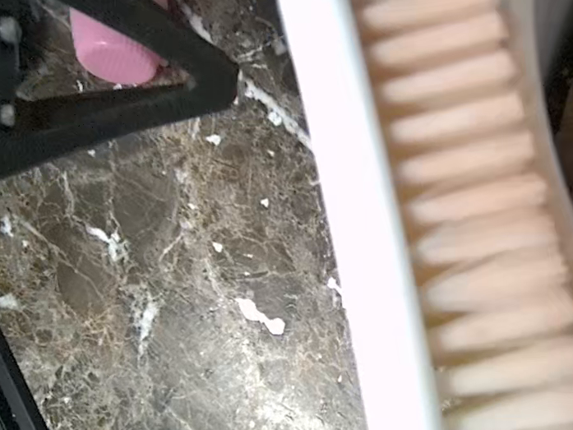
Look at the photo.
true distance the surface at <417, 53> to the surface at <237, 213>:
9 inches
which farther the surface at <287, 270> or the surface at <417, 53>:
the surface at <287, 270>
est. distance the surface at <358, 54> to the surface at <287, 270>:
8 inches
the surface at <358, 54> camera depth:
3 inches
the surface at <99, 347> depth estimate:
13 inches
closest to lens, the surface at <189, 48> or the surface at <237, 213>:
the surface at <189, 48>
